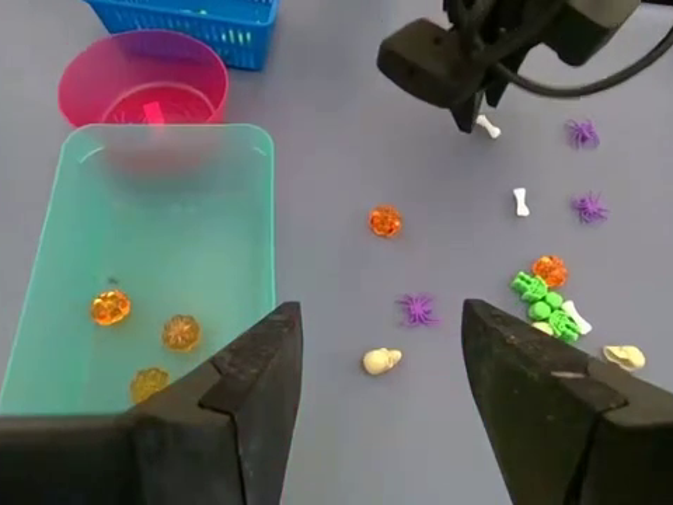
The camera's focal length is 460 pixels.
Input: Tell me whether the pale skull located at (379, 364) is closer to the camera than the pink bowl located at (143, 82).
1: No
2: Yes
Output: 2: Yes
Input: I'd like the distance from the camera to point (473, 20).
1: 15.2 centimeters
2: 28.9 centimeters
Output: 2: 28.9 centimeters
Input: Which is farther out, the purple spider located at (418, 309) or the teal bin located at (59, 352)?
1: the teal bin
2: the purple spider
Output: 2: the purple spider
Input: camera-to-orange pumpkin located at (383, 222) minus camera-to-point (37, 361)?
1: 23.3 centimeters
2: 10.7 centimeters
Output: 2: 10.7 centimeters
